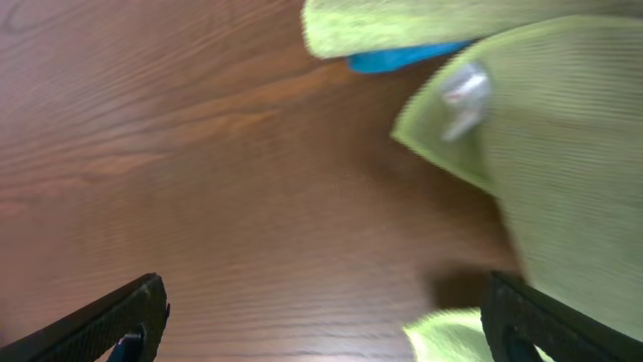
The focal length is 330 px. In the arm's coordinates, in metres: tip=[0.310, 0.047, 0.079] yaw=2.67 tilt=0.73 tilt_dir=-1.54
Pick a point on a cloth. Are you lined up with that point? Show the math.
Cloth: pixel (550, 154)
Going straight down, the gripper lands at: (386, 274)
Offset right in the image: about 0.076 m
Offset up in the image: about 0.052 m
Image right, in the arm's axes = (cos(yaw), sin(yaw)) = (cos(2.67), sin(2.67)) = (-0.891, 0.454)
Image up, in the arm's axes = (-sin(yaw), cos(yaw)) = (-0.454, -0.891)
Move = offset right * image right + offset up * image up = 0.076 * (-0.891, 0.454) + 0.052 * (-0.454, -0.891) = (-0.091, -0.012) m
New position = tip + move = (0.310, 0.047) + (-0.091, -0.012) = (0.219, 0.035) m
Length of the move = sqrt((-0.091)^2 + (-0.012)^2) = 0.092 m
Lined up (within 0.02 m)? 0.092 >= 0.02, so no
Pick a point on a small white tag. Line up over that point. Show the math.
Small white tag: pixel (467, 86)
Going straight down, the gripper lands at: (386, 274)
Offset right in the image: about 0.047 m
Offset up in the image: about 0.087 m
Image right, in the arm's axes = (cos(yaw), sin(yaw)) = (cos(2.67), sin(2.67)) = (-0.891, 0.454)
Image up, in the arm's axes = (-sin(yaw), cos(yaw)) = (-0.454, -0.891)
Move = offset right * image right + offset up * image up = 0.047 * (-0.891, 0.454) + 0.087 * (-0.454, -0.891) = (-0.081, -0.056) m
New position = tip + move = (0.310, 0.047) + (-0.081, -0.056) = (0.229, -0.009) m
Length of the move = sqrt((-0.081)^2 + (-0.056)^2) = 0.098 m
Lined up to begin with (within 0.02 m)? 0.098 >= 0.02, so no
